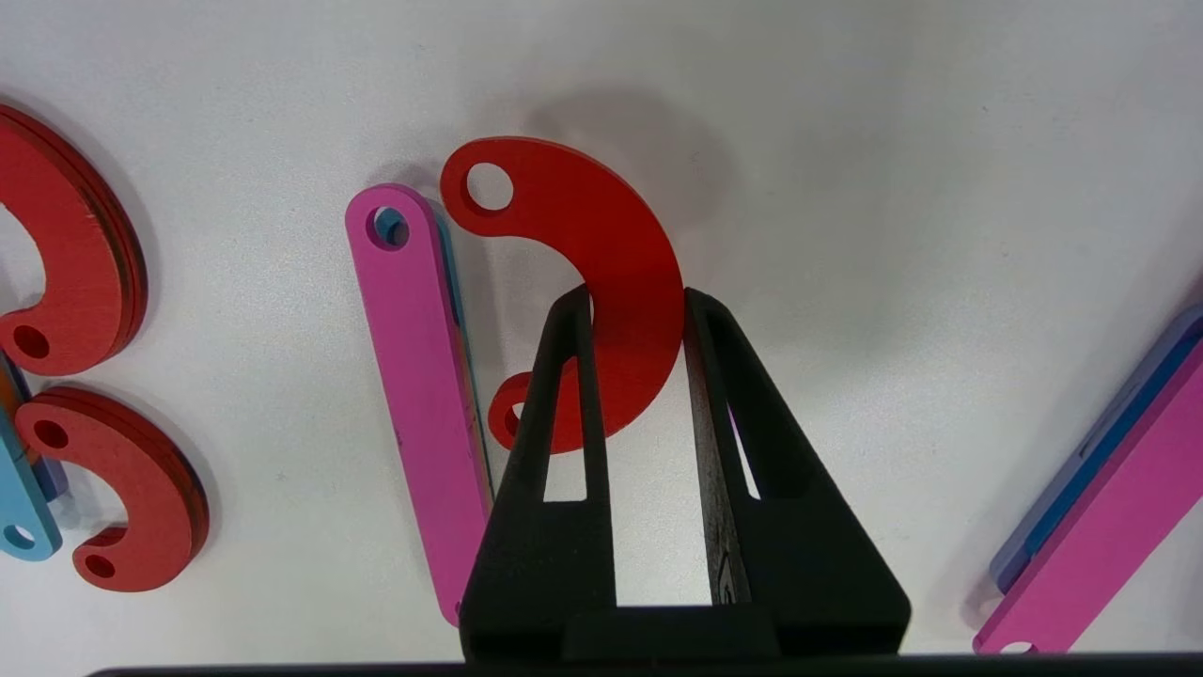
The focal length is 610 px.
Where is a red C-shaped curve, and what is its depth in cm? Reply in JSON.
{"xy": [574, 210], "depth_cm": 11.5}
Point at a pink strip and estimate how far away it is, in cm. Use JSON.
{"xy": [1142, 495], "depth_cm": 13.5}
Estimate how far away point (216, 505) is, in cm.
18.5
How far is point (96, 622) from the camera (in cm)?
21.3
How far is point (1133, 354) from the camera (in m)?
0.134
